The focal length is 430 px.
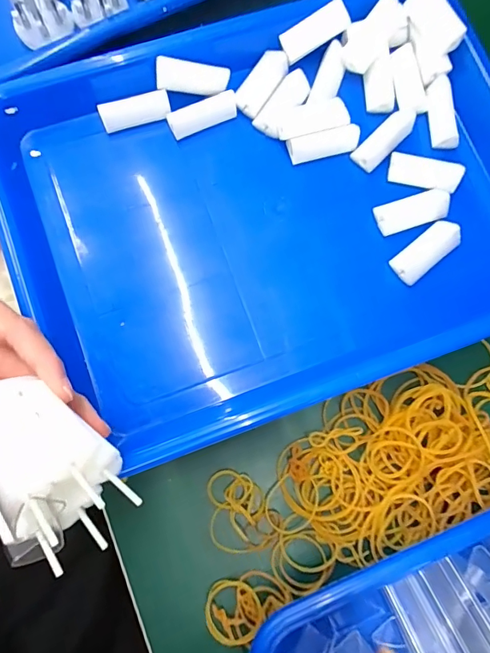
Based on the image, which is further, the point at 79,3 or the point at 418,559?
the point at 79,3

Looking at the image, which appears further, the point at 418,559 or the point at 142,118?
the point at 142,118

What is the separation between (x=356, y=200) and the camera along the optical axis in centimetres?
28.4

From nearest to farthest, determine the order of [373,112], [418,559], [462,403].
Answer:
[418,559] → [462,403] → [373,112]

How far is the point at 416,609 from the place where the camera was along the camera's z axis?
0.799 ft

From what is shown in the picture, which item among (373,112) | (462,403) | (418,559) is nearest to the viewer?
(418,559)

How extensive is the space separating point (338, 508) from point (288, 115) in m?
0.253

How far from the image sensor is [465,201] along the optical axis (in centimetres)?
28.5

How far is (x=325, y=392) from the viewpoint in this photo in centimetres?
24.1

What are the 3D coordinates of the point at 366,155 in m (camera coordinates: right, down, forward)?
(0.081, -0.114, 0.285)

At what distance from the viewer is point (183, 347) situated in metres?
0.264

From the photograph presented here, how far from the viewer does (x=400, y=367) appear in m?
0.246

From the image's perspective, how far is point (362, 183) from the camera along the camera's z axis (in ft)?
0.938

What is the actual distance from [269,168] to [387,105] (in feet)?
0.303

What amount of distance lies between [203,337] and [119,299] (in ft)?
0.191

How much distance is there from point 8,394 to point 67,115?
203mm

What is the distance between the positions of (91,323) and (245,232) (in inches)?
4.47

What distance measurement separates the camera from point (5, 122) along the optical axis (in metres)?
0.272

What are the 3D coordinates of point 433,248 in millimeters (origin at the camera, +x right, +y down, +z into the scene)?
(120, -50, 273)

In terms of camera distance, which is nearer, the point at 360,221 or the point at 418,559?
the point at 418,559

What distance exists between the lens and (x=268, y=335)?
0.890 ft

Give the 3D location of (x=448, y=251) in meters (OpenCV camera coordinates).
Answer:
(0.132, -0.049, 0.278)
